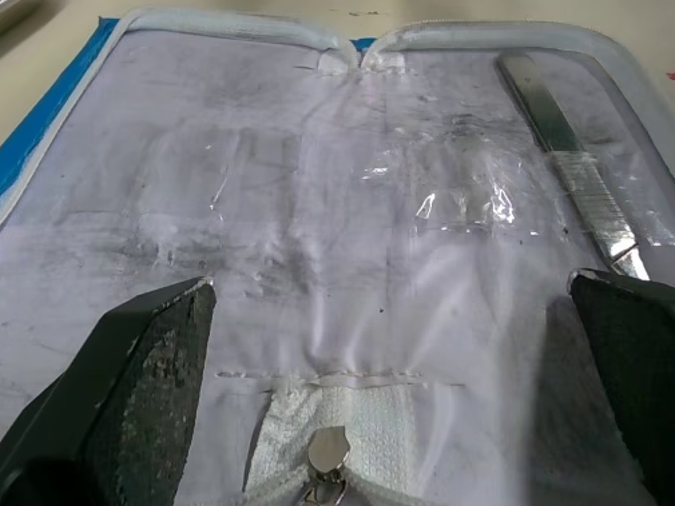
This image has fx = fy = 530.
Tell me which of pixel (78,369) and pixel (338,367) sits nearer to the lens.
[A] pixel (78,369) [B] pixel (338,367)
A
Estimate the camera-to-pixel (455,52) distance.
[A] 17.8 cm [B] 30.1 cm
A
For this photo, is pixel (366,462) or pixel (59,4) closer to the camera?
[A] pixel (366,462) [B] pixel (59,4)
A
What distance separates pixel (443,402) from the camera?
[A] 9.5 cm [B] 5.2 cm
A
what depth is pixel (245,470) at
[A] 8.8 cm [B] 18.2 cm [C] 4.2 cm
A
